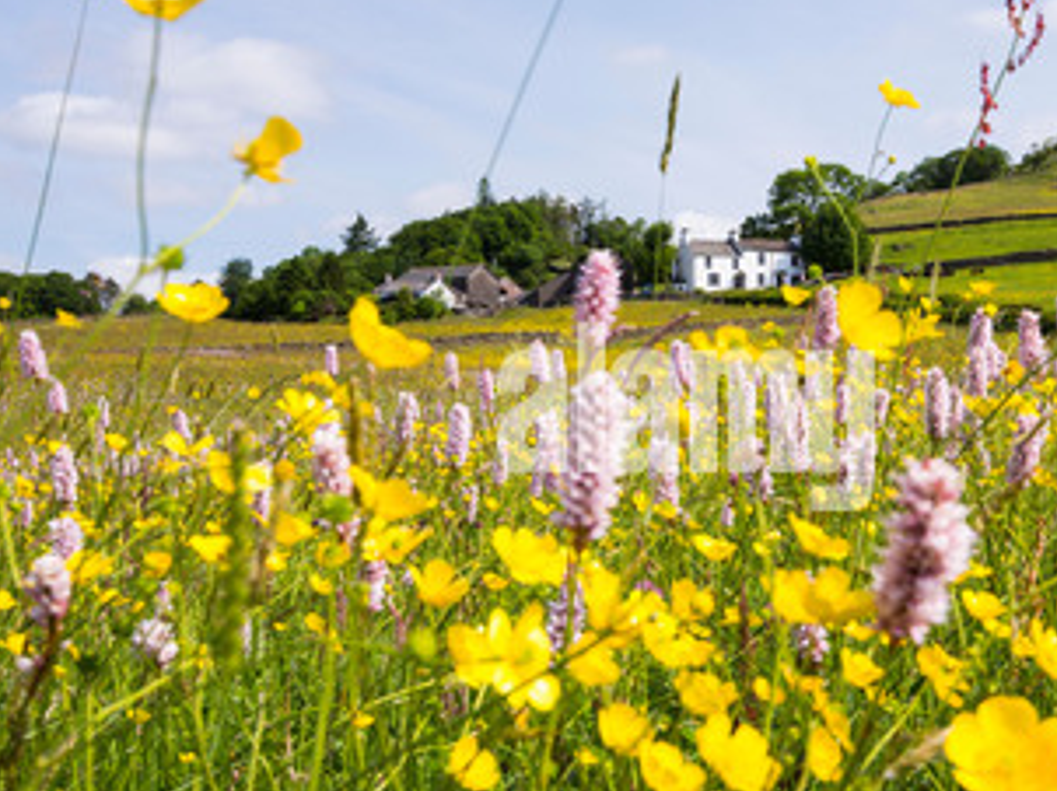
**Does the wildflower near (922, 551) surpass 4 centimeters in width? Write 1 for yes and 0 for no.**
0

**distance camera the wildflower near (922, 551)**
26.4 centimeters

